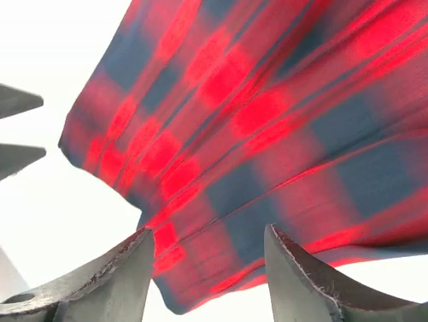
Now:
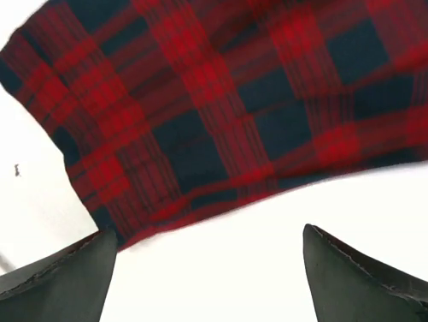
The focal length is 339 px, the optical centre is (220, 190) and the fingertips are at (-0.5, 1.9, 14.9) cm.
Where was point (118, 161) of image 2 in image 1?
[175, 227]
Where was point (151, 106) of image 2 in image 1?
[202, 162]
